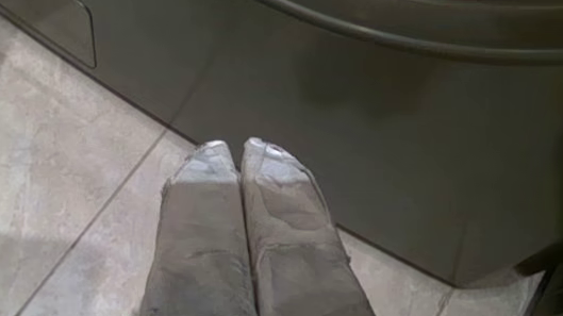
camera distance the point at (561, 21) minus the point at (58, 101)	-12.0 inches
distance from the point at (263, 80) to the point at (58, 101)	10.6 inches
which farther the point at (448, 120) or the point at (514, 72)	The point at (448, 120)
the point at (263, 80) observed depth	21.2 inches
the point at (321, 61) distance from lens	19.0 inches
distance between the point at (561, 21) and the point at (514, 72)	1.4 inches
